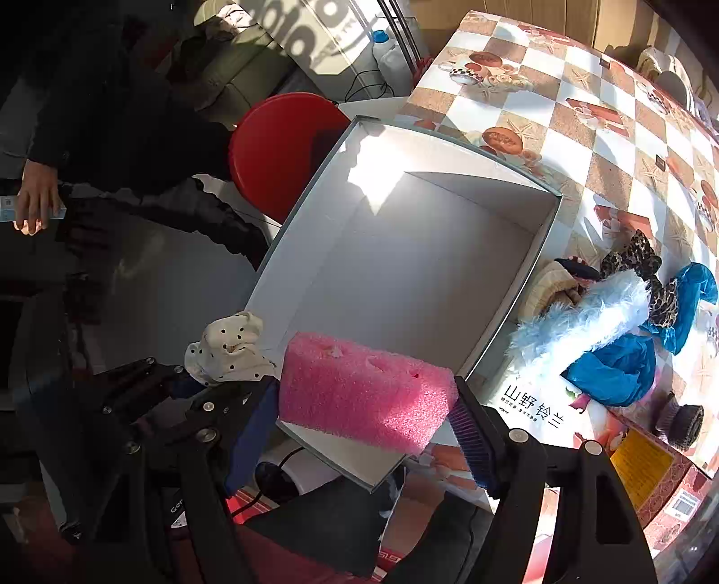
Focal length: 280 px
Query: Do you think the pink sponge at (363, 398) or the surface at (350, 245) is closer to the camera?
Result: The pink sponge at (363, 398).
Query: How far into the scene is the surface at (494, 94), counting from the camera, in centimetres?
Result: 26.2 cm.
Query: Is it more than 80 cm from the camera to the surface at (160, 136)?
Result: No.
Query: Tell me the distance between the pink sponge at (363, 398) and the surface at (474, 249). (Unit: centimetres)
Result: 22.7 cm.
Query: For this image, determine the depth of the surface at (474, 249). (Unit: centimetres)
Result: 27.0 cm.
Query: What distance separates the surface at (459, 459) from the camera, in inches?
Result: 10.1 in.
